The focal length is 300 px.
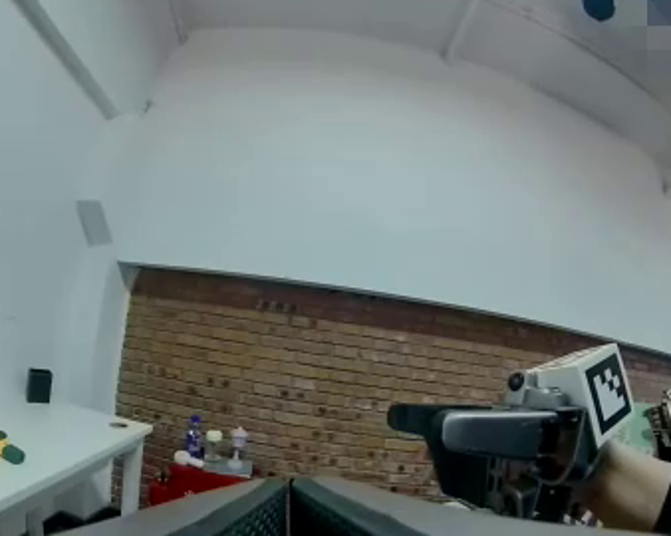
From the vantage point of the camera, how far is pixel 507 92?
6.020 ft

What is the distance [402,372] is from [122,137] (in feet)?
5.839

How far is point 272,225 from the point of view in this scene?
4.463 feet

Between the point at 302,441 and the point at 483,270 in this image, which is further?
the point at 483,270

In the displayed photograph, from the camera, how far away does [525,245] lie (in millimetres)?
1512

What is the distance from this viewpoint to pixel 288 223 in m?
1.371

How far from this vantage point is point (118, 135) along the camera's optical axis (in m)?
1.214

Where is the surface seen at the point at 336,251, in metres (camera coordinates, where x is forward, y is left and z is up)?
(1.362, -0.005, 0.076)

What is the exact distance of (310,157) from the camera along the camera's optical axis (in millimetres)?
1478

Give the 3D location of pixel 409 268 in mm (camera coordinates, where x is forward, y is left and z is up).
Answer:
(1383, -338, 0)

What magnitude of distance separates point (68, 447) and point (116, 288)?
2.996 feet

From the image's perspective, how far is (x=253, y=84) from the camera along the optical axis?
1.590 m

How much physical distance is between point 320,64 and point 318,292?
1346mm

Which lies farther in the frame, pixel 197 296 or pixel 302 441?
pixel 197 296

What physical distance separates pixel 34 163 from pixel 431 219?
1.717 metres

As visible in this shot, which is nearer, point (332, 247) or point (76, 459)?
point (76, 459)

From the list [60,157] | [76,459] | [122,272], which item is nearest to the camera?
[76,459]

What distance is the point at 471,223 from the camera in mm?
1493

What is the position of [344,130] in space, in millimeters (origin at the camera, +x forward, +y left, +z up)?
(1549, -58, 715)

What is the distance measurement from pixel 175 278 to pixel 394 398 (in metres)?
1.250

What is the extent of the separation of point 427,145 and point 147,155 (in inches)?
57.50

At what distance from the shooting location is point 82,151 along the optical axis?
1083 mm

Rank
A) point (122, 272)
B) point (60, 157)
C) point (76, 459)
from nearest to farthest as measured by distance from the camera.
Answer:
point (76, 459), point (60, 157), point (122, 272)
